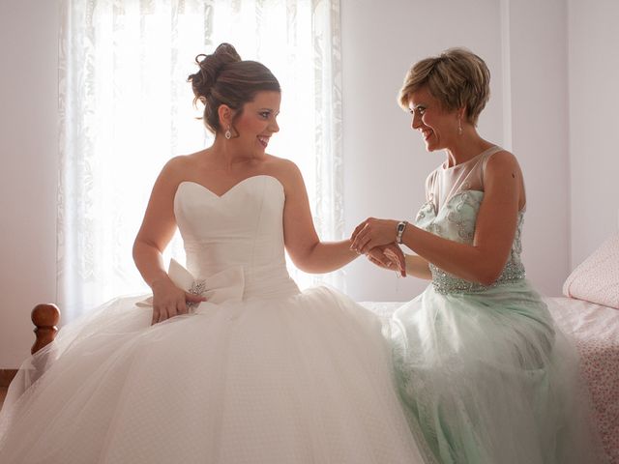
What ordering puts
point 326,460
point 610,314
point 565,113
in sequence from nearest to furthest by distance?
point 326,460 → point 610,314 → point 565,113

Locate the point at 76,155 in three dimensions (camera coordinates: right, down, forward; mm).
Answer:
(-1509, -499, 4324)

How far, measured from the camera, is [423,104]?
201 centimetres

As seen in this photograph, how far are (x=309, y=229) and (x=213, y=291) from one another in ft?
1.30

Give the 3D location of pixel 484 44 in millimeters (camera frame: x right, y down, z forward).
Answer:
(1142, -1224, 4359)

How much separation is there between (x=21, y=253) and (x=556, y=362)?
375 centimetres

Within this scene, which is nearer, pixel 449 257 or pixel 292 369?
pixel 292 369

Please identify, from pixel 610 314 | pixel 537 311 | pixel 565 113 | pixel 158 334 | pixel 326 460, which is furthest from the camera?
pixel 565 113

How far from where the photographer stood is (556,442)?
1.66 metres

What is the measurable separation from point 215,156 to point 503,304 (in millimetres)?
986

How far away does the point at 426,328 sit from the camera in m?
1.76

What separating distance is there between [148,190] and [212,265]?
254 cm

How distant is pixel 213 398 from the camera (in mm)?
1319

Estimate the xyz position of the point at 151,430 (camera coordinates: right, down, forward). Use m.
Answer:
(-0.30, 0.38, 1.27)

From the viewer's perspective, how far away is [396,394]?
1468 millimetres

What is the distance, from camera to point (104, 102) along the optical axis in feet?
14.4

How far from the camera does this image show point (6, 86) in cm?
447

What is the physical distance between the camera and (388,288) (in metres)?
4.45

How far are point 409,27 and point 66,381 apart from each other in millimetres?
3564

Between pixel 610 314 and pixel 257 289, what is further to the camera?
pixel 610 314

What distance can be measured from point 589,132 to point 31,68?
3.58m

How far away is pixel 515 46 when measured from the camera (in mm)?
4160

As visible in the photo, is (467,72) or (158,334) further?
(467,72)
